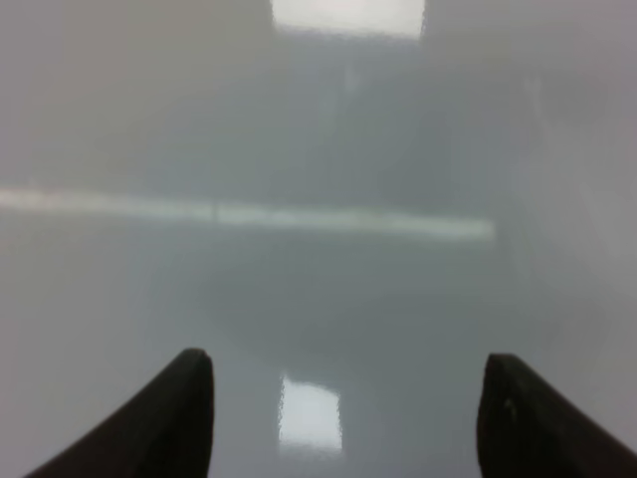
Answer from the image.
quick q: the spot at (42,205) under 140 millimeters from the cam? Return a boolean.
false

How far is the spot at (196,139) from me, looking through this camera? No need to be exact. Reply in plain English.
The depth at the spot at (196,139) is 294 millimeters.

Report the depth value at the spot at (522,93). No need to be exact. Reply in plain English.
From where the picture was taken, the spot at (522,93) is about 292 millimeters away.

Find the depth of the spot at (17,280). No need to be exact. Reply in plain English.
The distance from the camera to the spot at (17,280) is 288 millimeters.

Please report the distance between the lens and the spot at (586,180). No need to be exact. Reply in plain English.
Along the camera's viewing axis, the spot at (586,180) is 286 millimeters out.

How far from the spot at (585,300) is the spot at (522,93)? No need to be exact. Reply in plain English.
Measured in 3D, the distance from the spot at (522,93) to the spot at (585,300) is 102 millimeters.

